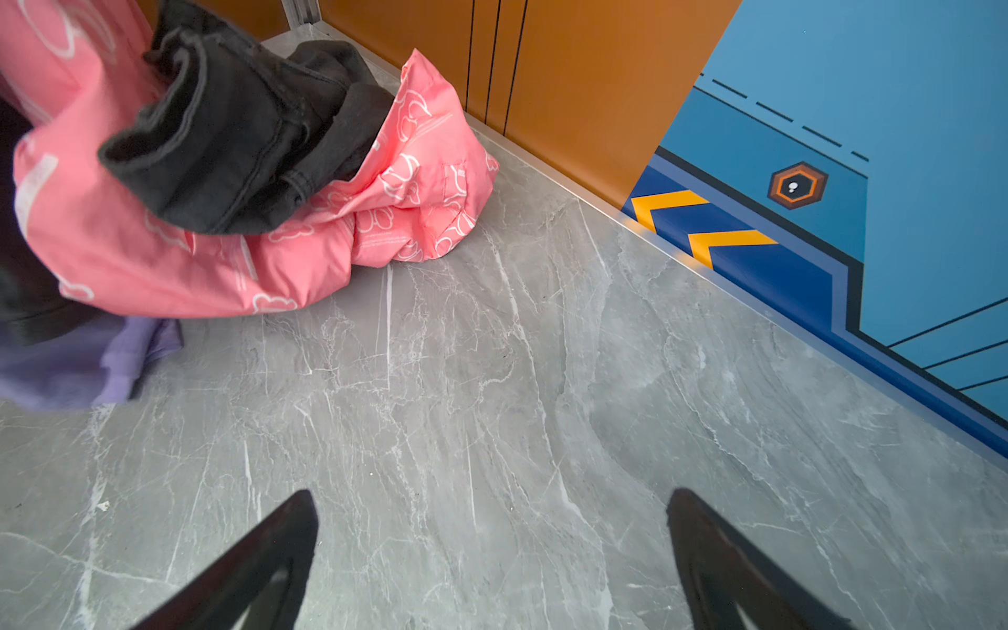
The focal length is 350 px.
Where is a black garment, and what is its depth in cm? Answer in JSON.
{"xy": [260, 125], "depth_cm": 22.8}
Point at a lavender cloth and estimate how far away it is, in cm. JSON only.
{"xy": [79, 370], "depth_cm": 27.4}
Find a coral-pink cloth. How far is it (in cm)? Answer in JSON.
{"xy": [127, 263], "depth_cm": 21.0}
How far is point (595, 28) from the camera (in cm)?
37.5
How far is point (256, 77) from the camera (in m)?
0.227
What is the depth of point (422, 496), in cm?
28.0
